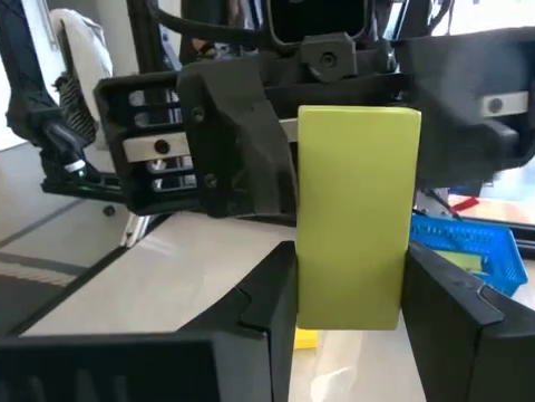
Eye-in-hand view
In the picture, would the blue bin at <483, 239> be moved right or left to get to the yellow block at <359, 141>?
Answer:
Left
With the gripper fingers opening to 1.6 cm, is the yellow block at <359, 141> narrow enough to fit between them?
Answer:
Nope
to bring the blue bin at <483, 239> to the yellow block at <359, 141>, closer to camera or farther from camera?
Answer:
Closer
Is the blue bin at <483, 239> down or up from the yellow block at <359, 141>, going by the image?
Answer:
Down
